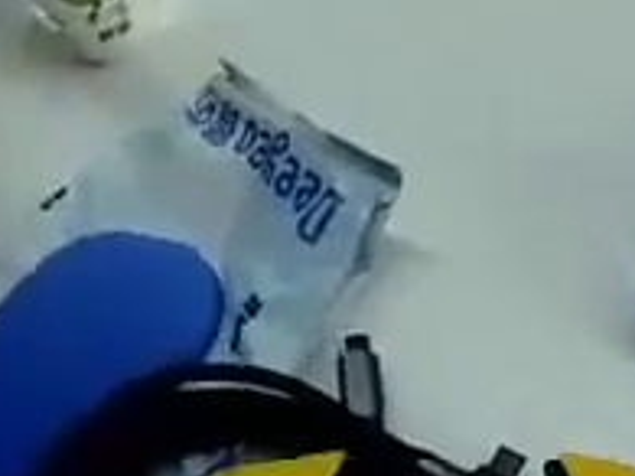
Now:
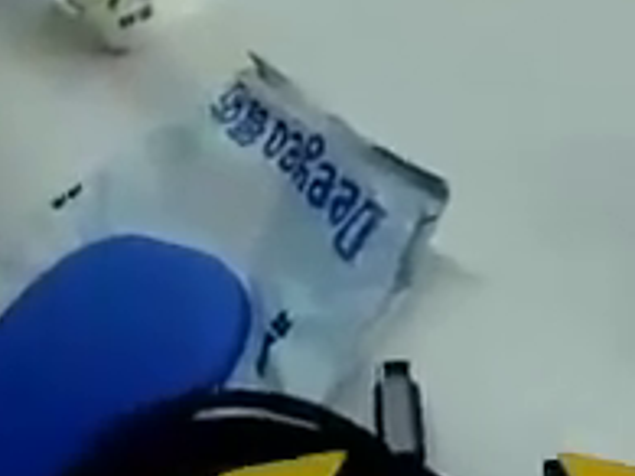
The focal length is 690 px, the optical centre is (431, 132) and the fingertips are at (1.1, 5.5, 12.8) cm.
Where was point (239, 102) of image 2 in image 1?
[211, 105]
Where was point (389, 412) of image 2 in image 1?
[351, 381]
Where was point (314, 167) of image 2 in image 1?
[280, 161]
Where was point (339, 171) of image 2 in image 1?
[303, 164]
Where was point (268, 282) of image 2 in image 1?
[239, 267]
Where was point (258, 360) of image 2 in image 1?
[232, 339]
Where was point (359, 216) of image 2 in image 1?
[321, 204]
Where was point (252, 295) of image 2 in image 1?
[225, 281]
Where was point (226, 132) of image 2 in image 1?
[200, 133]
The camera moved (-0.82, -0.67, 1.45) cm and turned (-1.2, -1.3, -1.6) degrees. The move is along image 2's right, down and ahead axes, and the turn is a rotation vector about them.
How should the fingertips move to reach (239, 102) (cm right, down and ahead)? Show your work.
In image 1: (211, 105)
Lens distortion: small
Corrected for the turn = (211, 105) rotated by (1.2, 1.3, 1.6) degrees = (229, 85)
Disparity in y = 85 - 102 = -17 px
Pixels from centre = 85 - 132 = -47 px
Depth = (focal length * move down - pixels from centre * move ahead) / disparity = (690 * (-0.67) - (-47) * 1.45) / (-17) = (-462.3 - (-68.15)) / (-17) = -394.15 / (-17) = 23.2 cm
Right of the camera = (x - centre x) * depth / focal length = (239 - 431) * 23.2 / 690 = -6.5 cm
Down from the camera = (y - centre y) * depth / focal length = (102 - 132) * 23.2 / 690 = -1.0 cm
Offset = (right, down, depth) - fingertips = (-6.5, -1.0, 23.2) - (1.1, 5.5, 12.8) = (-7.6, -6.5, 10.4) cm
Is that point where the fingertips would close? no
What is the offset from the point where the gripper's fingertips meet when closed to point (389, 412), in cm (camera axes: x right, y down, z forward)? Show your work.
In image 1: (351, 381)
Lens distortion: large, but it mostly cancels out here
Corrected for the turn = (351, 381) rotated by (1.2, 1.3, 1.6) degrees = (361, 362)
Disparity in y = 362 - 412 = -50 px
Pixels from centre = 362 - 132 = 230 px
Depth = (focal length * move down - pixels from centre * move ahead) / disparity = (690 * (-0.67) - 230 * 1.45) / (-50) = (-462.3 - 333.5) / (-50) = -795.8 / (-50) = 15.9 cm
Right of the camera ≈ -1.0 cm
Down from the camera ≈ 6.9 cm
Offset = (right, down, depth) - fingertips = (-1.0, 6.9, 15.9) - (1.1, 5.5, 12.8) = (-2.1, 1.4, 3.1) cm
Is that point where the fingertips would close? no
